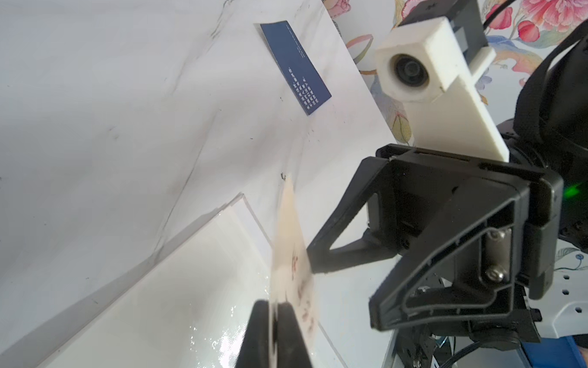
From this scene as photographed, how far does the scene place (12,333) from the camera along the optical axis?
0.16m

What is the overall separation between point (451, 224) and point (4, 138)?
26.5 centimetres

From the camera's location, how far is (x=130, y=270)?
21.2 cm

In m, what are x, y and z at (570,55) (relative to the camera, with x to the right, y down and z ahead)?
(0.159, -0.070, 0.169)

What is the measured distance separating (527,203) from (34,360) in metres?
0.27

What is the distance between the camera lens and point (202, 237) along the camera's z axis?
0.26m

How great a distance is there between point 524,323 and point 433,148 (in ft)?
1.05

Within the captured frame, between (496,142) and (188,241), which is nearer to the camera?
(496,142)

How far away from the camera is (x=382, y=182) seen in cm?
18.3

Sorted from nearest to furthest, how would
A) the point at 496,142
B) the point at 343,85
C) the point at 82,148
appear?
the point at 496,142 → the point at 82,148 → the point at 343,85

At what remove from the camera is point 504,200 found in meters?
0.13

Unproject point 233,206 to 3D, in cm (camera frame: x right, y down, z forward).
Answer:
(-6.1, 1.9, 28.8)

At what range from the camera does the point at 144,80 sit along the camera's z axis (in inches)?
10.21

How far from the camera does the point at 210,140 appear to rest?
0.29 meters

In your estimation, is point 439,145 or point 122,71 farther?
point 122,71

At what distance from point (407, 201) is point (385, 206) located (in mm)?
13

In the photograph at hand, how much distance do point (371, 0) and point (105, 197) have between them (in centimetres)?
64.2

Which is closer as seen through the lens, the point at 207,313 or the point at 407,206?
the point at 407,206

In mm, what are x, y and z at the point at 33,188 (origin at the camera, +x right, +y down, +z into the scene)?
(-171, 2, 183)

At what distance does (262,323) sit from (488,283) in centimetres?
11.4

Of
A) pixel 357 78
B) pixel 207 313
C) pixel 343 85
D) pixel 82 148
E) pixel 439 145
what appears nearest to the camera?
pixel 439 145

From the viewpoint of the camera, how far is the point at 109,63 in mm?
240

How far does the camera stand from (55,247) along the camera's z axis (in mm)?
185
